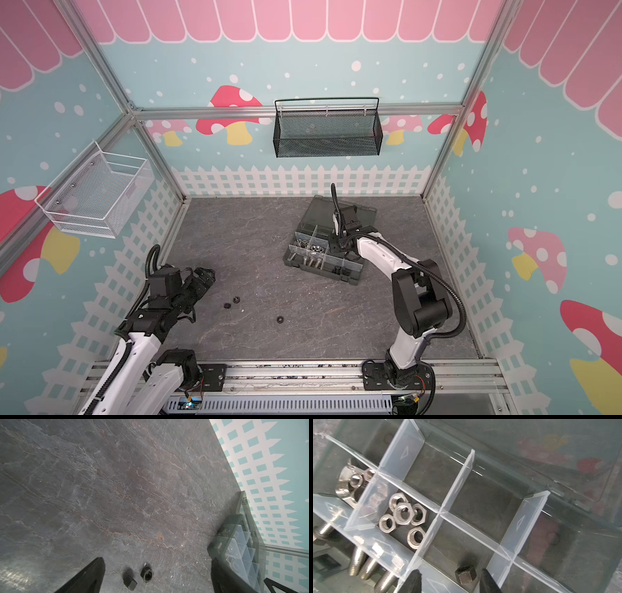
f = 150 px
Prompt: Do you need to move left to be aligned with the box at pixel 601,563? (yes/no)
Response: No

Prompt: What's the approach distance from the fingertips to the box at pixel 601,563, in cm? Answer in a sentence.
Response: In the gripper's forward direction, the gap from the tips to the box at pixel 601,563 measures 2.9 centimetres.

